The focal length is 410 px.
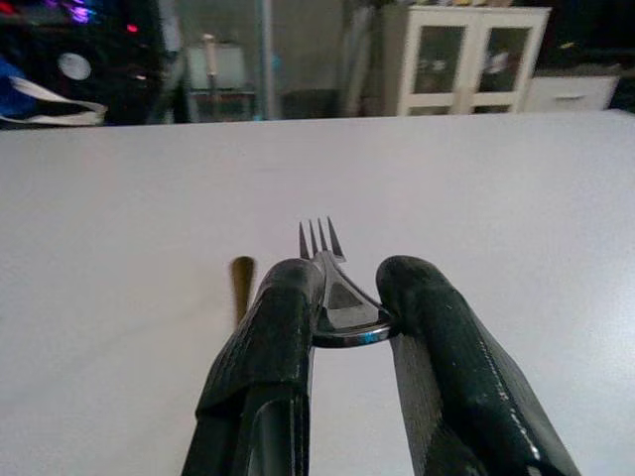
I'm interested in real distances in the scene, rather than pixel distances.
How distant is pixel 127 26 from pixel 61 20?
131mm

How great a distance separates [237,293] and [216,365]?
20.3cm

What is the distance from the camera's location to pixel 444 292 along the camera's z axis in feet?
0.259

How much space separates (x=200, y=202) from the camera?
38.9 cm

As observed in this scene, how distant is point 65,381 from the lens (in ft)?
0.673

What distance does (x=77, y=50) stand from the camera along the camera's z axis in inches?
32.92

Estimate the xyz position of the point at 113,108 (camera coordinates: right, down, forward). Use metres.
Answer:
(-0.409, -0.254, 0.793)

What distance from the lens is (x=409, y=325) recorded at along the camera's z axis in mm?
82

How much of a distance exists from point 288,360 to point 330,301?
4.4cm

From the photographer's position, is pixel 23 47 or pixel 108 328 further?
pixel 23 47

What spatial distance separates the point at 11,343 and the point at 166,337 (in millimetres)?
85

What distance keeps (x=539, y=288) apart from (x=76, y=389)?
11.60 inches

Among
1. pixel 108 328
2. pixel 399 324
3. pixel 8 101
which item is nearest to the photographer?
pixel 399 324

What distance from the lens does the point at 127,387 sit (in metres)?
0.202

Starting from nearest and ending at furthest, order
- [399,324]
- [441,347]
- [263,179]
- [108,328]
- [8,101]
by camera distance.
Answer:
[441,347], [399,324], [108,328], [263,179], [8,101]

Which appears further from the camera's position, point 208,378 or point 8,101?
point 8,101

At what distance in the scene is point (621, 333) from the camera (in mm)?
250

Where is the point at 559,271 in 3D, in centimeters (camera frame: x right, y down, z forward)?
(18.2, 2.6, 30.8)

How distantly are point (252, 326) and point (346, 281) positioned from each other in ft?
0.161

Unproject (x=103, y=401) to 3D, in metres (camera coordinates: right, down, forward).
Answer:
(-0.106, 0.080, 0.195)

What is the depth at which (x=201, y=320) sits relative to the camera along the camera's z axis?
24.5 centimetres

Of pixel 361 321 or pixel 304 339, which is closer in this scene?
pixel 304 339

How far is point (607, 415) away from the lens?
19.9 centimetres
